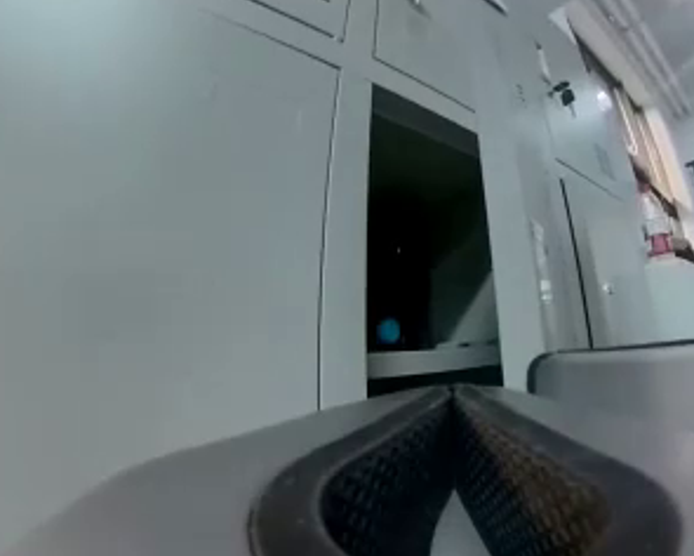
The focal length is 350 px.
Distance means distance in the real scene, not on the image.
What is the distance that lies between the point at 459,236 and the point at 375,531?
47.0 centimetres

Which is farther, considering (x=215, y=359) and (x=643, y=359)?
(x=215, y=359)

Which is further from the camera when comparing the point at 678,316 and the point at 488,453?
the point at 678,316

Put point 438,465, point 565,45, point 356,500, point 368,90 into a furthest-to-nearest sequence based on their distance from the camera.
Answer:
point 565,45
point 368,90
point 438,465
point 356,500

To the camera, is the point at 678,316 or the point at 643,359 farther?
the point at 678,316

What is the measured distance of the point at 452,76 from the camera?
0.32 meters

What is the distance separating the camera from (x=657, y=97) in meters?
3.78

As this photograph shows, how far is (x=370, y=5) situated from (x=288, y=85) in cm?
14.9

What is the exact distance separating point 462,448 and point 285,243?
0.478 feet

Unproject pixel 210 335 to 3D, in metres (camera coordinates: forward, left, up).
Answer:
(0.181, 0.067, -0.029)

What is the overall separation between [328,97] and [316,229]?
10.2cm

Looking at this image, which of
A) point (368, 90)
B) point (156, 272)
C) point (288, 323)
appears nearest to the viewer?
point (156, 272)

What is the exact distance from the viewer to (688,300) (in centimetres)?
44.7

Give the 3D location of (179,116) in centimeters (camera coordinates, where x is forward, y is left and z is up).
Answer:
(19.0, 9.9, 8.7)

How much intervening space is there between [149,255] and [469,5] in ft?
1.59

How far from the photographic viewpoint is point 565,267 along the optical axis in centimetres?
34.8

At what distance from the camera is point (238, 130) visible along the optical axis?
8.11 inches

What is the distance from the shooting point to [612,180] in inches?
19.71

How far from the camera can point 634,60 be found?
327.4 centimetres

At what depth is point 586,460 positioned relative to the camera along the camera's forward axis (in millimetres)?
60

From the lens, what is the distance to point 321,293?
21.4 cm

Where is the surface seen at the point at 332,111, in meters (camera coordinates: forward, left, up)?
(0.241, 0.014, 0.117)

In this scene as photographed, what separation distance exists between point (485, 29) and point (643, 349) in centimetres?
47.4
